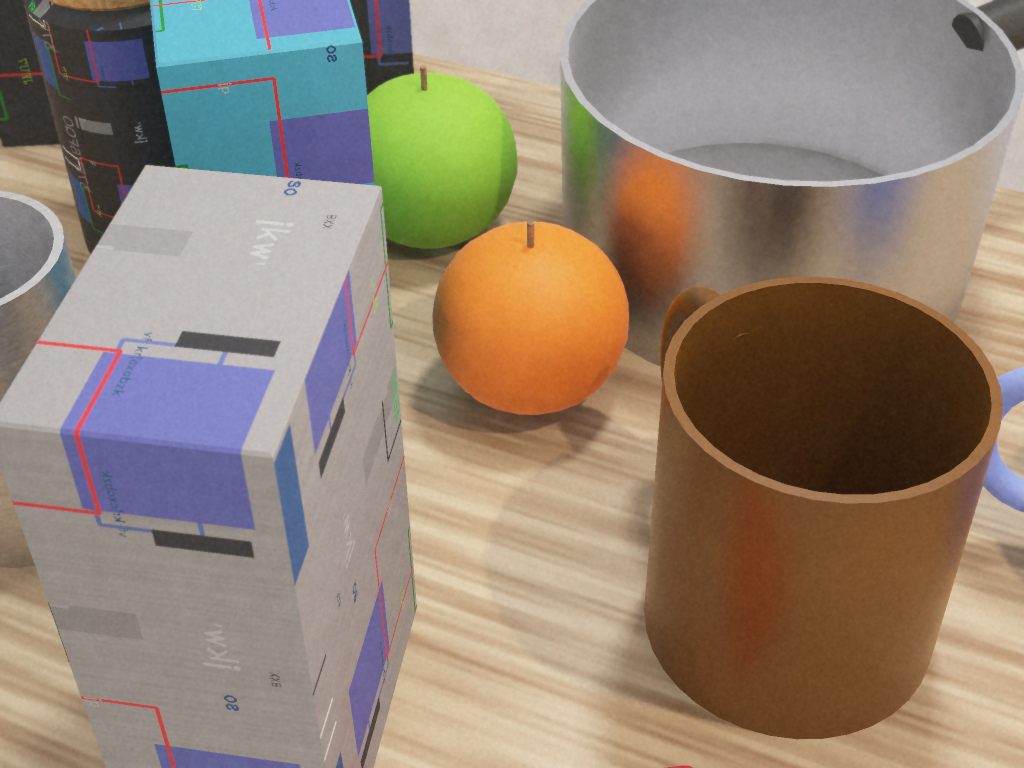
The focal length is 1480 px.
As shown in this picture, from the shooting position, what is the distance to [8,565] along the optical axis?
1.616ft

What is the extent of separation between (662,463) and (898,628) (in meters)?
0.080

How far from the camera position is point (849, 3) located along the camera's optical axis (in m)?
0.614

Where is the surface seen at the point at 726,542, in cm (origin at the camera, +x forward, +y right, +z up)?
(39.8, 5.8, -4.3)

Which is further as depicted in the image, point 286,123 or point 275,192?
point 286,123

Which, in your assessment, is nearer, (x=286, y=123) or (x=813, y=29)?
(x=286, y=123)

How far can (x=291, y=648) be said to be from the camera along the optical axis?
34.1 centimetres

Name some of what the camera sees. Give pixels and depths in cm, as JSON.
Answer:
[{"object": "pot", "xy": [786, 124], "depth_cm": 66.0}]

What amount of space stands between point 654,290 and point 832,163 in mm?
160

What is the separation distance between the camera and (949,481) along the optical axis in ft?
1.235

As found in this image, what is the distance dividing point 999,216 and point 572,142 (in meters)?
0.206

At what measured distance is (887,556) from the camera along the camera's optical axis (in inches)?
15.23

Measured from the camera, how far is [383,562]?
418mm

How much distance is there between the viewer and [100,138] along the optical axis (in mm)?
554

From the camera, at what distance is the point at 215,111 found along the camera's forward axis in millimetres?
425

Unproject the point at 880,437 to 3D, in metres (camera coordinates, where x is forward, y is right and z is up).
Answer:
(0.465, 0.116, -0.017)

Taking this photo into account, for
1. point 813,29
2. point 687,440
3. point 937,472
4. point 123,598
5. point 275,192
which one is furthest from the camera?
point 813,29

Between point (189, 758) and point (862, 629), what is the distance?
0.184 m
